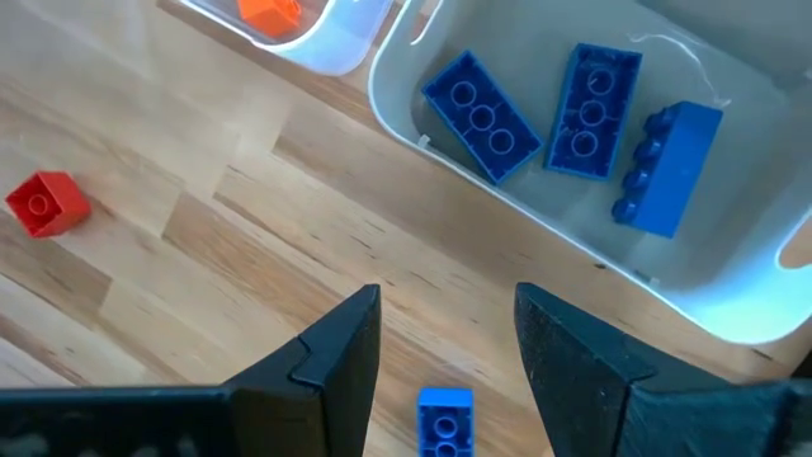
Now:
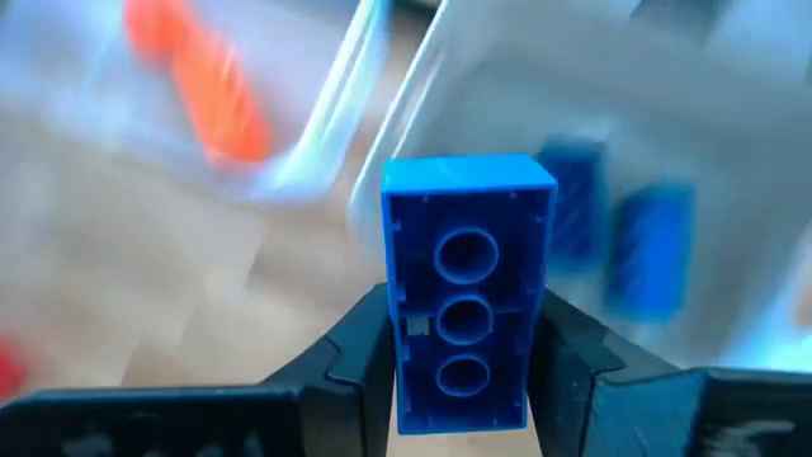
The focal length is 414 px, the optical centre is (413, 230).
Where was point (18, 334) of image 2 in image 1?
[82, 170]
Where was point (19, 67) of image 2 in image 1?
out of view
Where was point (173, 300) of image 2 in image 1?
[209, 157]
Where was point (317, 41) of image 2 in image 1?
out of view
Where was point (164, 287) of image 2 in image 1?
[202, 144]
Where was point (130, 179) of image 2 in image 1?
[171, 35]
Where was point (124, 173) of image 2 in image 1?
[166, 27]
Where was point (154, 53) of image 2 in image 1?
out of view
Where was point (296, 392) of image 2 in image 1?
on the gripper
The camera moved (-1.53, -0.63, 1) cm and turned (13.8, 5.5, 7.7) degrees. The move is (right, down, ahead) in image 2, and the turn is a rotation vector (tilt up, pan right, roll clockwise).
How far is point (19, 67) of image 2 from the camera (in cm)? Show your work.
In image 1: out of view, so can't triangulate
Depth ~ 27.3 cm
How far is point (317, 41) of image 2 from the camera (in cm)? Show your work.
In image 1: out of view, so can't triangulate
Depth ~ 26.5 cm
